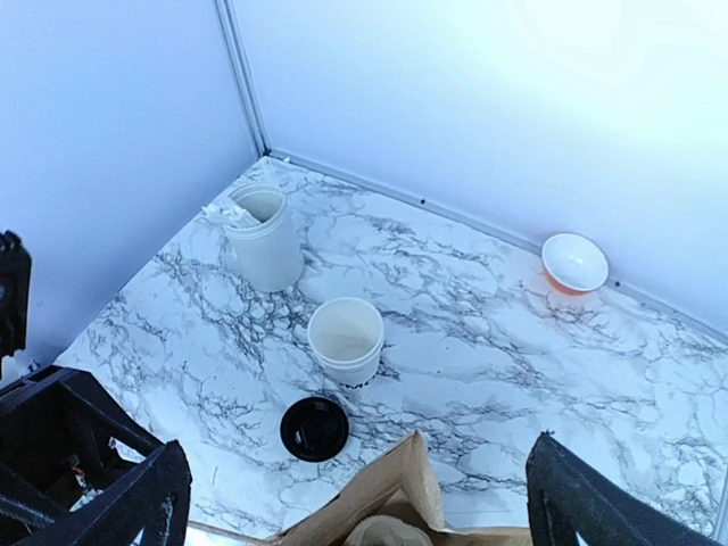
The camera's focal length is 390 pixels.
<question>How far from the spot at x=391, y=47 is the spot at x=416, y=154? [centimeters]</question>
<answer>20.7 cm</answer>
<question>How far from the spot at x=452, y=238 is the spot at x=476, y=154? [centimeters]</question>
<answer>15.7 cm</answer>
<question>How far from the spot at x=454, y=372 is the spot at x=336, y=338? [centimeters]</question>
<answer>19.0 cm</answer>
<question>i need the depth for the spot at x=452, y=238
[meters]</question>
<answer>0.689 m</answer>
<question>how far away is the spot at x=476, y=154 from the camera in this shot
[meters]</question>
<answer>0.622 m</answer>
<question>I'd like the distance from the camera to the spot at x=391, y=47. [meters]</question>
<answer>0.563 m</answer>
